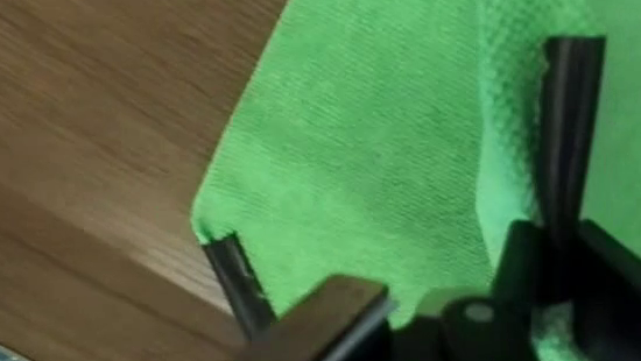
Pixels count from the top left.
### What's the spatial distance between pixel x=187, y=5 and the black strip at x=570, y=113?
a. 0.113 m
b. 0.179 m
b

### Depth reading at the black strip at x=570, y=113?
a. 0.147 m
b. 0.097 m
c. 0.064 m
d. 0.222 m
a

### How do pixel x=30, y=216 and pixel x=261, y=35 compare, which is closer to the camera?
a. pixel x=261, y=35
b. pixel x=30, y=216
a

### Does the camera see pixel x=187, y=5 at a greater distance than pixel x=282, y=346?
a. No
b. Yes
b

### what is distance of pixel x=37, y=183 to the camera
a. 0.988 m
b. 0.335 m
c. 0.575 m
b

